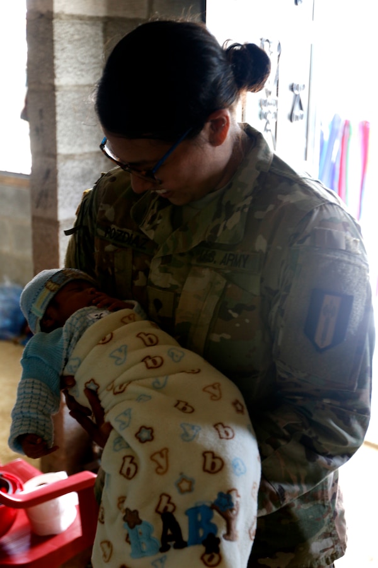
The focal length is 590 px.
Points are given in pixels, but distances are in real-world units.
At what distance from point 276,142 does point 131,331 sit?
165cm

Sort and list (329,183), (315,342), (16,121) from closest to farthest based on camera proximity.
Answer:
(315,342), (329,183), (16,121)

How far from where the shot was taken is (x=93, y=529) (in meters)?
2.04

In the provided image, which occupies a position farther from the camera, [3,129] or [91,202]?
[3,129]

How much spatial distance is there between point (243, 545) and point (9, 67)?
172 inches

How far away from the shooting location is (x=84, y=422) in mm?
1337

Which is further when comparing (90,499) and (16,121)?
(16,121)

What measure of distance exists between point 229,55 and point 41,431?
91 centimetres

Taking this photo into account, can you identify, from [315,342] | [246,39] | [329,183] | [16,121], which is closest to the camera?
[315,342]

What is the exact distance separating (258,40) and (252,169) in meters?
1.46

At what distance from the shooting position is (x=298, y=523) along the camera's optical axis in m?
1.18

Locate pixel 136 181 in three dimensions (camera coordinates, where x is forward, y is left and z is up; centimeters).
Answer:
(121, 11, 21)

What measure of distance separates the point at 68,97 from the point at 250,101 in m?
0.74

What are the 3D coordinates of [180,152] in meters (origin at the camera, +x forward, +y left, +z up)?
(1.13, 0.02, 0.25)

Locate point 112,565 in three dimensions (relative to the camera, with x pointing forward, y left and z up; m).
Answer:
(1.04, 0.14, -0.50)

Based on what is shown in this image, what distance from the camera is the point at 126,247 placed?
1379 mm

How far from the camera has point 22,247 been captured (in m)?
4.39

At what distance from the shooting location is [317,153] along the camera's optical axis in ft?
9.35

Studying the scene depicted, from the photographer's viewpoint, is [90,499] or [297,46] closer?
[90,499]

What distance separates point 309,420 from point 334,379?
0.10 metres

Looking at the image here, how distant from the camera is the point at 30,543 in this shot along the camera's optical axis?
200 cm

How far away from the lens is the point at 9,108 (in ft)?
15.2

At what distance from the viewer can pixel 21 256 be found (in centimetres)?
442
